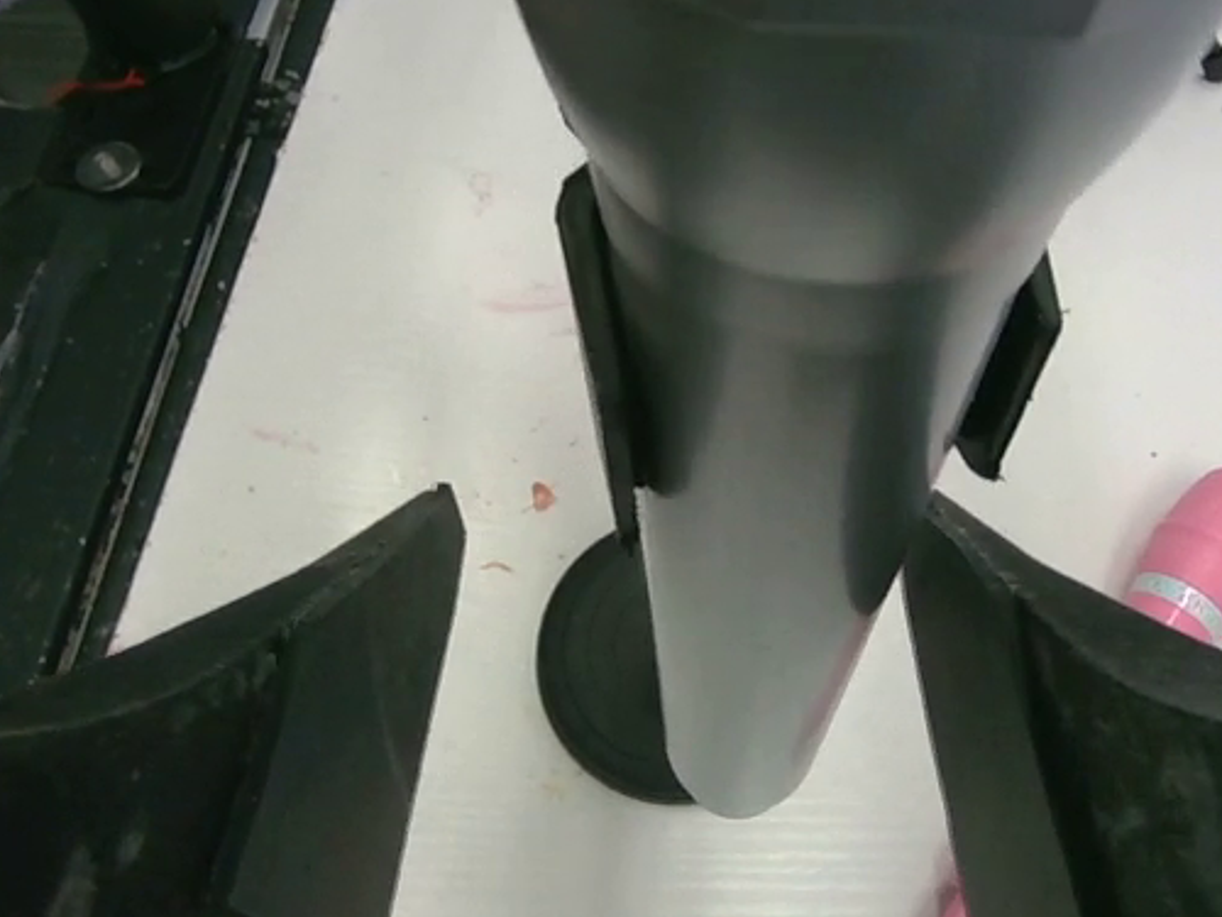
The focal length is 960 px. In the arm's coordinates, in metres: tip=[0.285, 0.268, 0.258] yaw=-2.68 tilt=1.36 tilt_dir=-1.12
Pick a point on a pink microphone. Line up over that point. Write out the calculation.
Pink microphone: pixel (1208, 563)
Spot straight below the gripper: (678, 513)
Gap right in the image ≈ 0.211 m
Gap up in the image ≈ 0.059 m, ignoring height (the point only appears below the landing spot because of the viewpoint)
Image right, in the arm's axes = (cos(yaw), sin(yaw)) = (cos(-2.68), sin(-2.68)) = (-0.895, -0.445)
Image up, in the arm's axes = (-sin(yaw), cos(yaw)) = (0.445, -0.895)
Move = gap right × image right + gap up × image up = 0.211 × (-0.895, -0.445) + 0.059 × (0.445, -0.895) = (-0.163, -0.147) m
New position = tip + move = (0.285, 0.268) + (-0.163, -0.147) = (0.122, 0.121) m
Length of the move = √((-0.163)² + (-0.147)²) = 0.219 m
Lined up before the move (within 0.02 m)? 0.219 ≥ 0.02, so no
